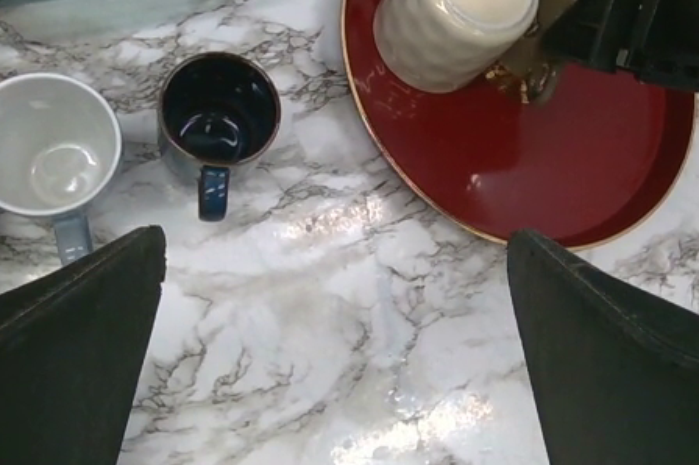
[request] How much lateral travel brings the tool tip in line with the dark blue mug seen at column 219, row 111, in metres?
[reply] left 0.082 metres
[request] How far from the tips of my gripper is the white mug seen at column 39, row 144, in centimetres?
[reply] 26.9 centimetres
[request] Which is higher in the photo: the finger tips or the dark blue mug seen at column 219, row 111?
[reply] the dark blue mug seen at column 219, row 111
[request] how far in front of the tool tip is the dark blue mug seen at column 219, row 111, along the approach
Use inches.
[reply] 7.5 inches
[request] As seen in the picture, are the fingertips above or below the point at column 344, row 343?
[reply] above
